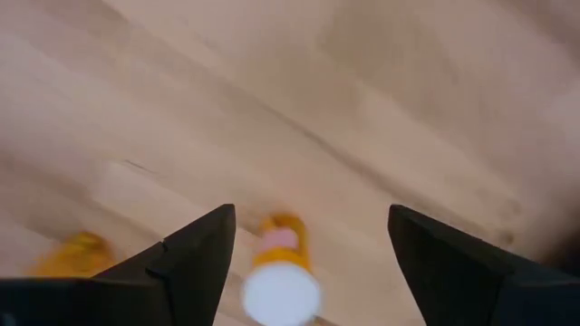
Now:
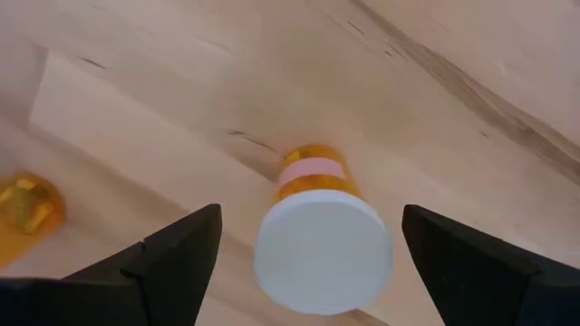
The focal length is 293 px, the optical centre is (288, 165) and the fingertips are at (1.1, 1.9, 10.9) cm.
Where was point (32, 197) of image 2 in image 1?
[90, 248]
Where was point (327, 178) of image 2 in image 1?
[287, 250]
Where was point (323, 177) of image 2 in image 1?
[285, 248]
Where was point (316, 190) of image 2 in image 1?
[279, 260]
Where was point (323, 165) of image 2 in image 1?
[287, 237]
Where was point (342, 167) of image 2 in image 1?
[298, 237]
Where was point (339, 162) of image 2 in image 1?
[297, 233]
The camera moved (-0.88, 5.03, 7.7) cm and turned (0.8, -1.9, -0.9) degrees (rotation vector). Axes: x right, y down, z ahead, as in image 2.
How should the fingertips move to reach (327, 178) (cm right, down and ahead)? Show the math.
In image 1: (287, 250)
Lens distortion: small
Without the rotation = (287, 250) rotated by (-0.8, 1.9, 0.9) degrees = (295, 255)
Shift in y = 255 - 178 = 77 px
Pixels from centre = 255 - 165 = 90 px
Depth = (focal length * move down - pixels from centre * move ahead) / shift = (293 * 5.03 - 90 * 7.7) / 77 = (1473.79 - 693) / 77 = 780.79 / 77 = 10.1 cm
Right of the camera = (x - centre x) * depth / focal length = (327 - 288) * 10.1 / 293 = 1.3 cm
Down from the camera = (y - centre y) * depth / focal length = (178 - 165) * 10.1 / 293 = 0.4 cm
From the fingertips = (right, down, depth) - fingertips = (1.3, 0.4, 10.1) - (1.1, 1.9, 10.9) = (0.2, -1.5, -0.8) cm
Between the fingers? maybe
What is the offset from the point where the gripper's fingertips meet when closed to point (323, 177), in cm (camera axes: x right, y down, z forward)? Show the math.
In image 1: (285, 248)
Lens distortion: small
Without the rotation = (285, 248) rotated by (-0.8, 1.9, 0.9) degrees = (293, 252)
Shift in y = 252 - 177 = 75 px
Pixels from centre = 252 - 165 = 87 px
Depth = (focal length * move down - pixels from centre * move ahead) / shift = (293 * 5.03 - 87 * 7.7) / 75 = (1473.79 - 669.9) / 75 = 803.89 / 75 = 10.7 cm
Right of the camera = (x - centre x) * depth / focal length = (323 - 288) * 10.7 / 293 = 1.3 cm
Down from the camera = (y - centre y) * depth / focal length = (177 - 165) * 10.7 / 293 = 0.4 cm
From the fingertips = (right, down, depth) - fingertips = (1.3, 0.4, 10.7) - (1.1, 1.9, 10.9) = (0.2, -1.5, -0.2) cm
Between the fingers? maybe
